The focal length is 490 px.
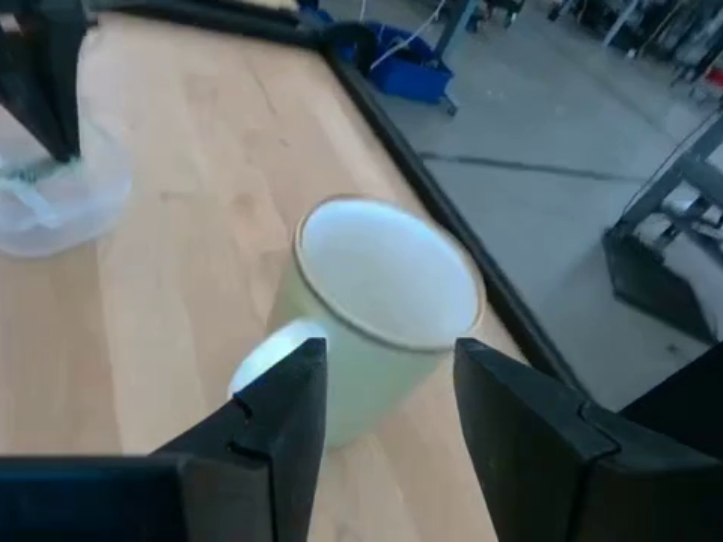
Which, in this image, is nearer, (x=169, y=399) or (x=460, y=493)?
(x=169, y=399)

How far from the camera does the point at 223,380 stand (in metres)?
0.281

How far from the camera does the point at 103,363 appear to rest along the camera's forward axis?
259mm

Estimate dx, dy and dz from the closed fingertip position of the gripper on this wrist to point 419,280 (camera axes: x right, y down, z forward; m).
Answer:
(0.021, -0.015, 0.117)

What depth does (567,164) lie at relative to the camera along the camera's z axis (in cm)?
313.5

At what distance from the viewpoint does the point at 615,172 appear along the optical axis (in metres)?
3.386

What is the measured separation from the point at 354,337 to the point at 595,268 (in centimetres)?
244.0

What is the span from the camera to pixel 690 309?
2.399m

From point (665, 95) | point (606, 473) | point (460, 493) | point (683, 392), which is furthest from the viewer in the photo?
point (665, 95)

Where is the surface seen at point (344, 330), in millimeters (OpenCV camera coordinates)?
(-7, 23, 192)

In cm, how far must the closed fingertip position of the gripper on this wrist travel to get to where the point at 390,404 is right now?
13.5

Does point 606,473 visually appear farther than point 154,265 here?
No

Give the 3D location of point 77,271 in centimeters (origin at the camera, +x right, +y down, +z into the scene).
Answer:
(-17.5, 0.0, 29.0)

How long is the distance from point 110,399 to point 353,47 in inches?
22.87

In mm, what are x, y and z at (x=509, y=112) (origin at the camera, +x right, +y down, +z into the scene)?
(1020, -1097, 3404)

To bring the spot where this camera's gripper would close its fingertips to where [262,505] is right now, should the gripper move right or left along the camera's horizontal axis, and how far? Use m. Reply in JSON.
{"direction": "left", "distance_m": 0.017}

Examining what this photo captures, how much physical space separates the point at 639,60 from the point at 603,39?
1.491 feet

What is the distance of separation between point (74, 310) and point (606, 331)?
2118 mm

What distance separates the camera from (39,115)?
0.263 meters

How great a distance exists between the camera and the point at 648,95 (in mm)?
5323

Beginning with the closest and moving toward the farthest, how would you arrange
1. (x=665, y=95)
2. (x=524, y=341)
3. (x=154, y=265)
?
1. (x=154, y=265)
2. (x=524, y=341)
3. (x=665, y=95)

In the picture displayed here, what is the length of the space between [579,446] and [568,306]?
216.0 centimetres

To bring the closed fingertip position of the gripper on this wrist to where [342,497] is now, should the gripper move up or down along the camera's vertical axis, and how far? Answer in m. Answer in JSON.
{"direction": "down", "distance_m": 0.103}

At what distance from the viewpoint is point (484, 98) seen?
3.402 m

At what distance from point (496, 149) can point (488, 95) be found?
2.722 feet

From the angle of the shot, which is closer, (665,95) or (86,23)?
(86,23)

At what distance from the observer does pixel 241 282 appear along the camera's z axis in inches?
13.27
